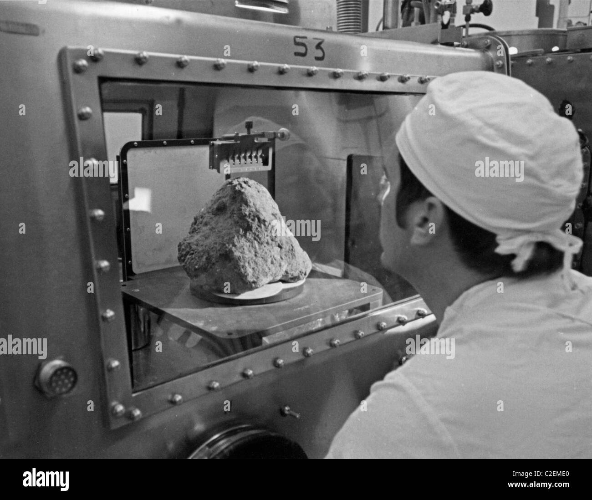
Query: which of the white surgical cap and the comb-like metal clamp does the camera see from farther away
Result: From the camera's viewpoint, the farther of the white surgical cap and the comb-like metal clamp is the comb-like metal clamp.
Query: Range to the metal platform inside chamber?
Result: Measured from the camera, the metal platform inside chamber is 1.49 m away.
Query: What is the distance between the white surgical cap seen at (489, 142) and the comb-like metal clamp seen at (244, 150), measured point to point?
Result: The real-world distance between the white surgical cap seen at (489, 142) and the comb-like metal clamp seen at (244, 150) is approximately 0.57 m.
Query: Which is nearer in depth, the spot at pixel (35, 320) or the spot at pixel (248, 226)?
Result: Checking the spot at pixel (35, 320) against the spot at pixel (248, 226), the one with less depth is the spot at pixel (35, 320).
